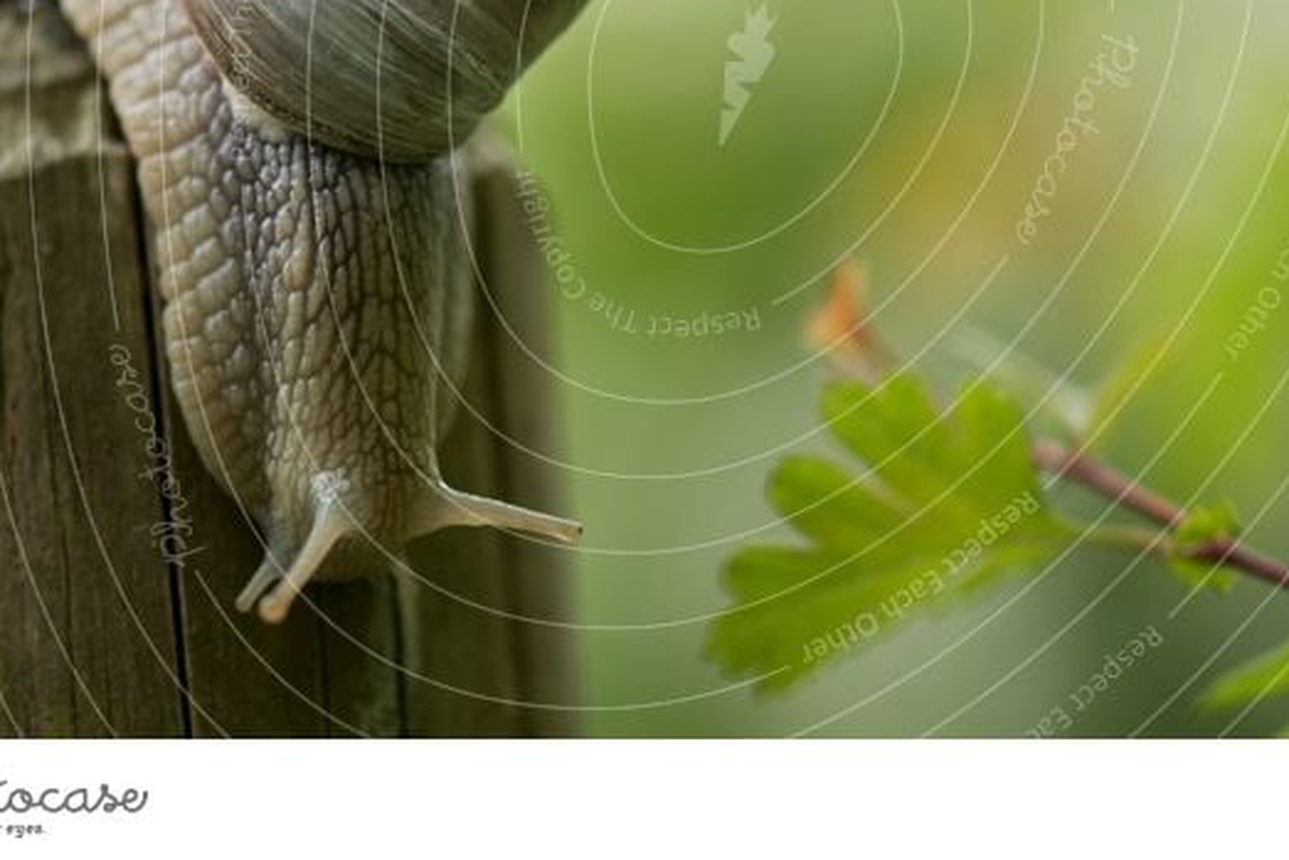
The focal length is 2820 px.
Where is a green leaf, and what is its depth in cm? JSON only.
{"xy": [886, 526], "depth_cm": 21.4}
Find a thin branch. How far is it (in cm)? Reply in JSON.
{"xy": [876, 361], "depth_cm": 24.1}
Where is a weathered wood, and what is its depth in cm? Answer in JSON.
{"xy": [117, 474], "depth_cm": 21.5}
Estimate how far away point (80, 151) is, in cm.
21.6
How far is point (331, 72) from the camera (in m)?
0.210
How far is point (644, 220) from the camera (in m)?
0.340
